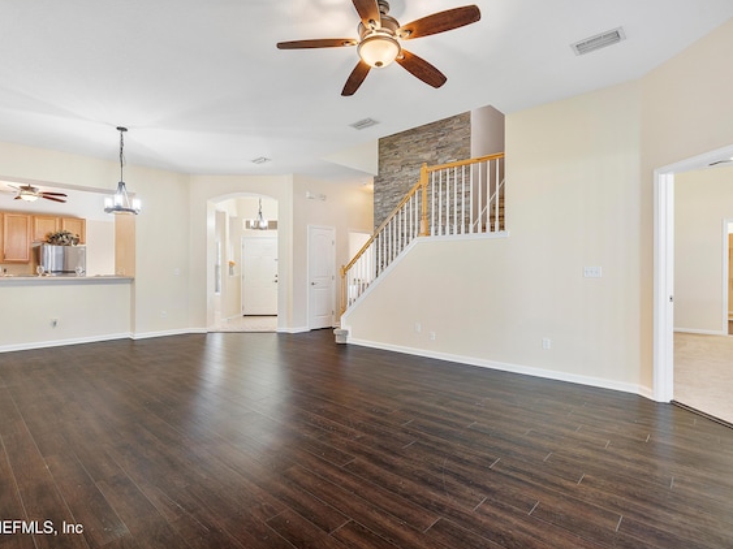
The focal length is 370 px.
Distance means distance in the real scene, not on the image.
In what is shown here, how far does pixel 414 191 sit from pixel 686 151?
3.23 metres

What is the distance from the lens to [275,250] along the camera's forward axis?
10208 mm

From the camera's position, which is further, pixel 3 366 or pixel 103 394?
pixel 3 366

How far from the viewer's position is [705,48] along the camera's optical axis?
3171 mm

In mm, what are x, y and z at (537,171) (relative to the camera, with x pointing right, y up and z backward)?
(1997, 1216, -4459)

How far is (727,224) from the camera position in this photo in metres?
7.27

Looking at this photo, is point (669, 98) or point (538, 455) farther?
point (669, 98)

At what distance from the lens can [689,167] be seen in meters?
3.38

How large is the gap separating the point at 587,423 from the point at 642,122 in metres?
2.97

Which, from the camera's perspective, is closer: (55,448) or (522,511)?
(522,511)

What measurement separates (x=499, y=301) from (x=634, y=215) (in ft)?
5.42

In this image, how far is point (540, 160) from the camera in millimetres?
4425

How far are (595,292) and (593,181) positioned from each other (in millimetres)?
1188

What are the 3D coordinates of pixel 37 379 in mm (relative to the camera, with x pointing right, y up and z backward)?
(-3754, -1193, -4138)

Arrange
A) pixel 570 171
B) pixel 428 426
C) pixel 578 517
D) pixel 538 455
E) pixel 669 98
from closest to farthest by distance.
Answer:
pixel 578 517 < pixel 538 455 < pixel 428 426 < pixel 669 98 < pixel 570 171

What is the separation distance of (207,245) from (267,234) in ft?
8.85

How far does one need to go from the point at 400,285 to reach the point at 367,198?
13.4 ft

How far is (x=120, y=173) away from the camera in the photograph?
6469 millimetres

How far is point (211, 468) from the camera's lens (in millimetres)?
2285

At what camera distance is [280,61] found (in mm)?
3403

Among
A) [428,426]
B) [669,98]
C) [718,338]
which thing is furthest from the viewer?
[718,338]

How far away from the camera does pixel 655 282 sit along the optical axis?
368cm

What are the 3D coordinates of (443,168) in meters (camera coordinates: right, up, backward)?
(1.08, 1.51, -5.35)
